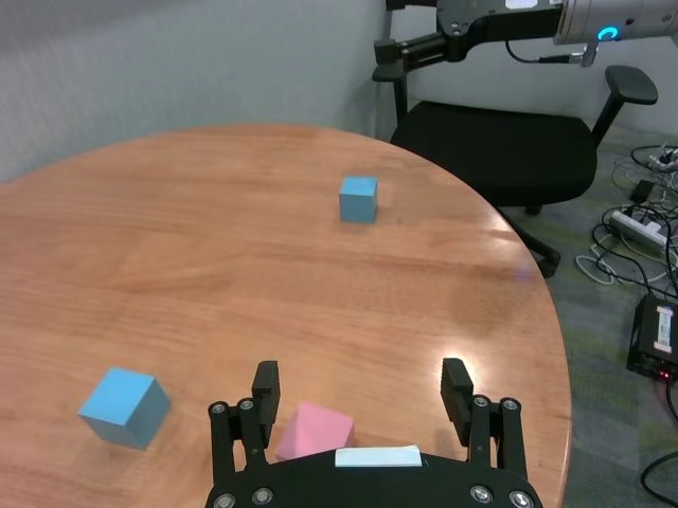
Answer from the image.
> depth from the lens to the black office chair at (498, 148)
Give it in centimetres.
110.3 centimeters
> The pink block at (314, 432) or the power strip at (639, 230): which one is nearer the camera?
the pink block
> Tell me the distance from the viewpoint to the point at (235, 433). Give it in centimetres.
14.5 centimeters
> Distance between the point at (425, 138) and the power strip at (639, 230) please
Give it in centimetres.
84.4 centimeters
